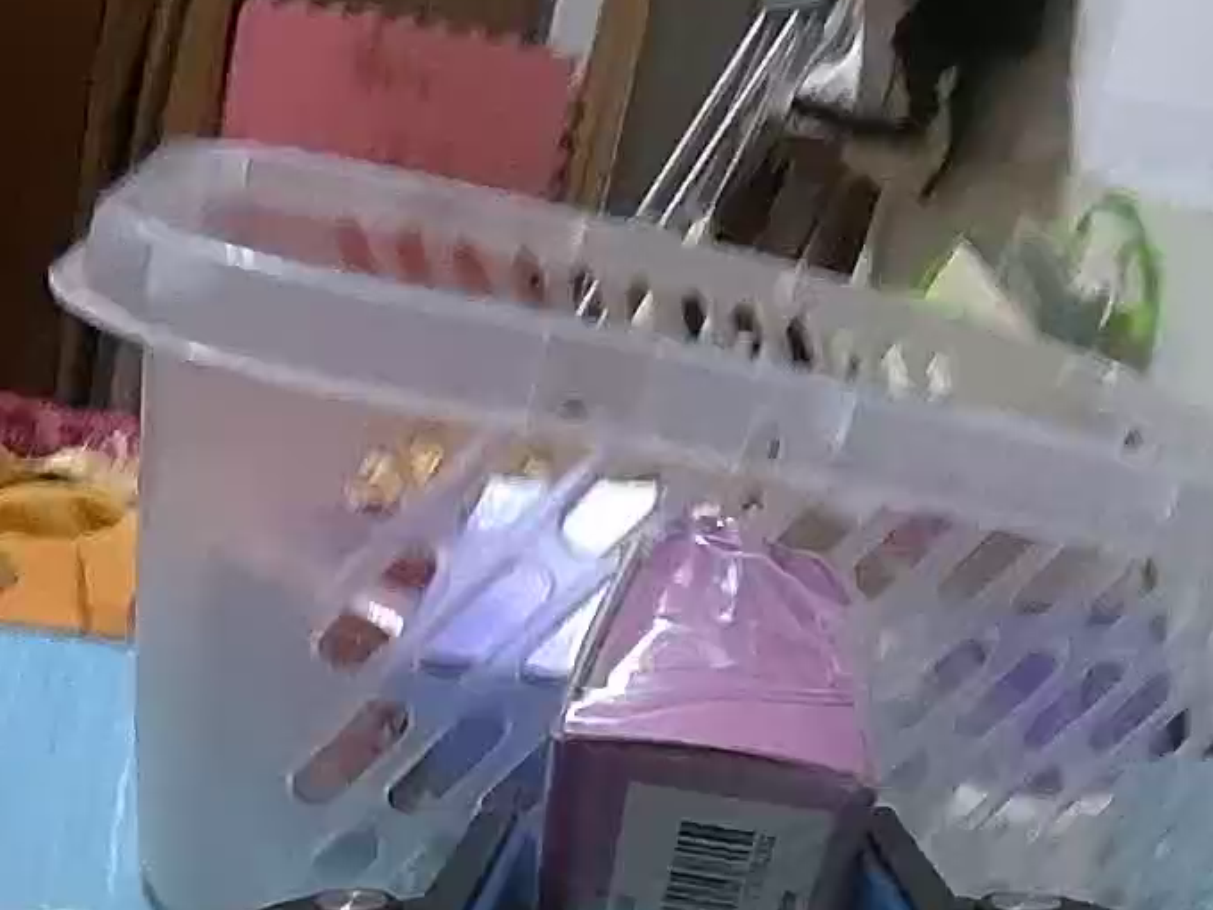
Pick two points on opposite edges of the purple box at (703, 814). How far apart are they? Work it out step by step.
Physical size ≈ 3.3 cm
Opposite edges: (552, 764), (851, 864)
Size in the image = √((851 - 552)² + (864 - 764)²) = 315 px
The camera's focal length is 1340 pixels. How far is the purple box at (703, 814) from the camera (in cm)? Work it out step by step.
Depth = focal length · physical size / size in the image = 1340 · 3.3 / 315 = 14.0 cm
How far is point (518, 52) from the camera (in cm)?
269.3
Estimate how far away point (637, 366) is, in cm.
19.0
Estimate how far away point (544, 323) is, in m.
0.184
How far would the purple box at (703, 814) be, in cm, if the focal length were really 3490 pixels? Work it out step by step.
Depth = focal length · physical size / size in the image = 3490 · 3.3 / 315 = 36.6 cm
